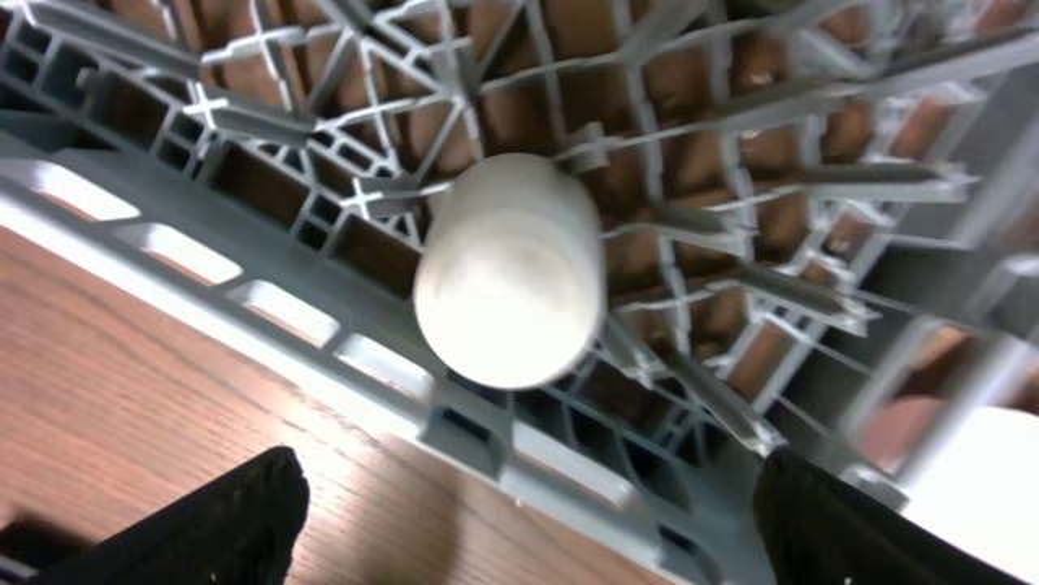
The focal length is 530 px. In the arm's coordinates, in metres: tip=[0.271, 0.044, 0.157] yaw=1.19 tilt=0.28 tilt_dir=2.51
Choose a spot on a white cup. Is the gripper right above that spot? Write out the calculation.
White cup: pixel (510, 281)
Spot straight below the gripper: (504, 362)
Gap right in the image ≈ 0.002 m
Gap up in the image ≈ 0.025 m
Image right, in the arm's axes = (cos(yaw), sin(yaw)) = (cos(1.19), sin(1.19)) = (0.372, 0.928)
Image up, in the arm's axes = (-sin(yaw), cos(yaw)) = (-0.928, 0.372)
Move = gap right × image right + gap up × image up = 0.002 × (0.372, 0.928) + 0.025 × (-0.928, 0.372) = (-0.022, 0.011) m
Goal = tip + move = (0.271, 0.044) + (-0.022, 0.011) = (0.249, 0.055) m
Distance to move = √((-0.022)² + 0.011²) = 0.025 m
Lined up (within 0.02 m)? 0.025 ≥ 0.02, so no
